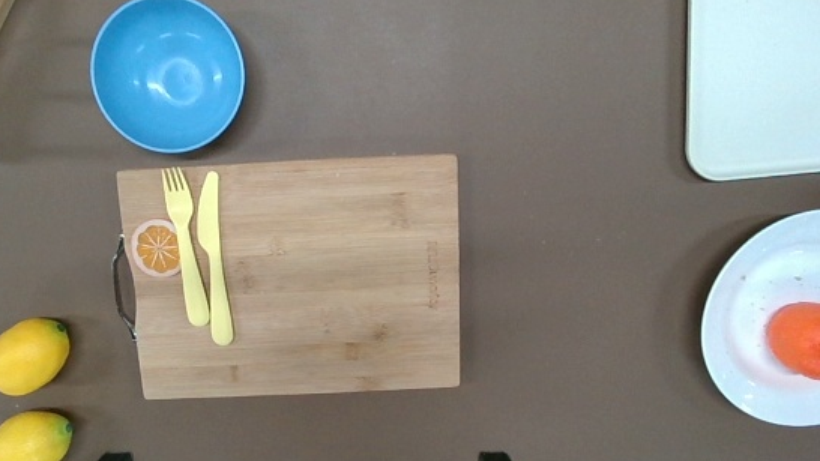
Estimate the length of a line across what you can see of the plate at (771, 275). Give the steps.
Real size ≈ 19.5 cm
Edges: (760, 232), (760, 418)
Size in the image = 418 - 232 = 186 px
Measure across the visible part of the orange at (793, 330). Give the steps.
Real size ≈ 6.6 cm
Edges: (793, 304), (793, 370)
Size in the image = 370 - 304 = 66 px
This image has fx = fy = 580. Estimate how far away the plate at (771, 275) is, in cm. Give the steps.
Distance = focal length × real size / size in the image = 580 × 19.5 / 186 = 60.8 cm
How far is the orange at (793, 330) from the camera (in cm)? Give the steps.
Distance = focal length × real size / size in the image = 580 × 6.6 / 66 = 58.0 cm
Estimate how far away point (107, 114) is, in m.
0.51
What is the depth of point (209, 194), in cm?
56.2
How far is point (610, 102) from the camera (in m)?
0.56
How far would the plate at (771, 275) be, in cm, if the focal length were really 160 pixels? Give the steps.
Distance = focal length × real size / size in the image = 160 × 19.5 / 186 = 16.8 cm
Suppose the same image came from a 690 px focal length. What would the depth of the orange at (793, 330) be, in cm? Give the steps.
Distance = focal length × real size / size in the image = 690 × 6.6 / 66 = 69.0 cm
